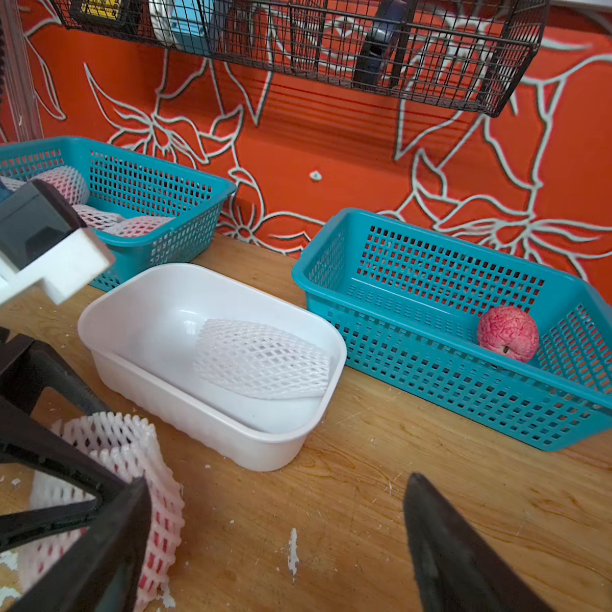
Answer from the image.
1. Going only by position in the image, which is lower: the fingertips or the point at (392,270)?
The fingertips are lower in the image.
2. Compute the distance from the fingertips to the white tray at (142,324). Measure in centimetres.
35.3 centimeters away.
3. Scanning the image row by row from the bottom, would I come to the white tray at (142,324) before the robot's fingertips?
No.
